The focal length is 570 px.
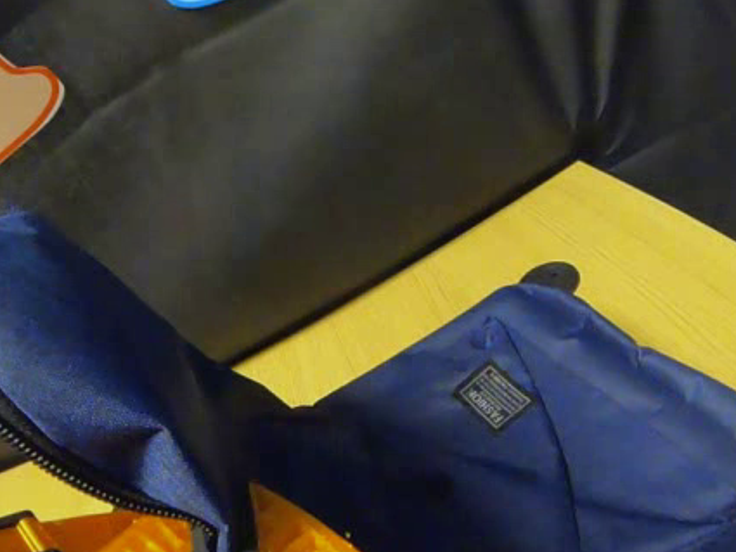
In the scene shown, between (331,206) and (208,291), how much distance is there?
14.4 centimetres

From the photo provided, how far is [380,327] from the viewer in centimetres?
51.0

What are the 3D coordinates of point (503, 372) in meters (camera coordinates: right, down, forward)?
(0.091, 0.071, 0.354)

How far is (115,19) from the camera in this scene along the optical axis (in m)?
0.34

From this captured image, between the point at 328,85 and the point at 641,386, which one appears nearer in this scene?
the point at 641,386

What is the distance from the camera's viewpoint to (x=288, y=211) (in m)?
0.48

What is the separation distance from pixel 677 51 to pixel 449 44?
28.7cm

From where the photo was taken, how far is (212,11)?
0.37 meters

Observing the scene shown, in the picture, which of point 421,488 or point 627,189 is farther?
point 627,189

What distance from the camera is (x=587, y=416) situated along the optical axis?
30.7 cm

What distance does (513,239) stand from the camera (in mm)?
520

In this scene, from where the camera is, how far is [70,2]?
0.32 meters

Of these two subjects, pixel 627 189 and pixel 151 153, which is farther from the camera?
pixel 627 189

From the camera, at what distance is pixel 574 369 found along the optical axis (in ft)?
1.10

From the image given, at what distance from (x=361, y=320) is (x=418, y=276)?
7.5 centimetres

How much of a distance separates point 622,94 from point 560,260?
0.24 meters

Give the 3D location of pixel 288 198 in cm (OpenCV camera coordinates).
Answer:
(-6.8, -7.7, 47.4)

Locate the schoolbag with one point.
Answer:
(594, 471)
